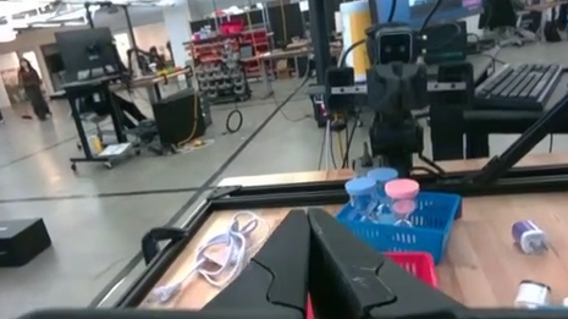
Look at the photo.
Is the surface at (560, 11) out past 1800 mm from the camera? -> yes
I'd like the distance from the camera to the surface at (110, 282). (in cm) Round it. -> 213 cm
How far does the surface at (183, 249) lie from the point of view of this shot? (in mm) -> 651 mm
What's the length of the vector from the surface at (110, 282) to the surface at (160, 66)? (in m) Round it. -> 3.67 m
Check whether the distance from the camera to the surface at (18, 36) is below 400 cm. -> no
